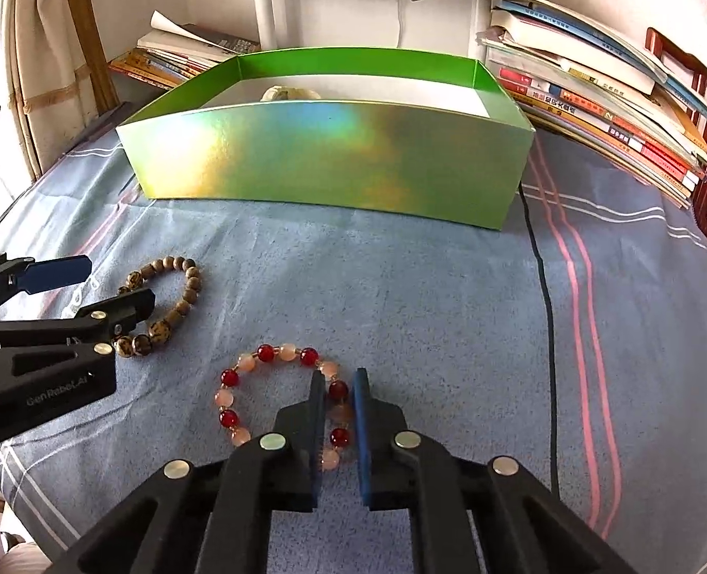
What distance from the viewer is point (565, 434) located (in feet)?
0.359

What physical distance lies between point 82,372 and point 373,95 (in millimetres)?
357

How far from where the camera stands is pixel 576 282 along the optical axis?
16.0 cm

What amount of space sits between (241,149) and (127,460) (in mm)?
183

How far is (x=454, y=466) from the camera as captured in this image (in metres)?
0.064

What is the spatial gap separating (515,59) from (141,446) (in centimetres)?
43.2

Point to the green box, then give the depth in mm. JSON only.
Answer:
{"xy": [335, 170], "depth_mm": 179}

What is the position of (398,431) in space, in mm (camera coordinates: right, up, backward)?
(13, -41, -83)

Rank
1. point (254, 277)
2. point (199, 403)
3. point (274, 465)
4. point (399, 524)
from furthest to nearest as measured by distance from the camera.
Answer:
point (254, 277), point (199, 403), point (399, 524), point (274, 465)

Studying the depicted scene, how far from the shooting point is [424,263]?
0.172 meters

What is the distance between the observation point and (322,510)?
3.78 inches

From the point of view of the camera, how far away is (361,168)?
175 millimetres

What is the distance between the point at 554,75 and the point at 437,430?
35.0 centimetres

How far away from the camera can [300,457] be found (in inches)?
2.80

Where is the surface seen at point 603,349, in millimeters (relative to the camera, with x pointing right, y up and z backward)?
(140, -33, -134)

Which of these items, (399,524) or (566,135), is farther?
(566,135)

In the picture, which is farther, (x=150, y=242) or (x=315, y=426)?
(x=150, y=242)

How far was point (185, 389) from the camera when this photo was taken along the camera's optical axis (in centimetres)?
12.7
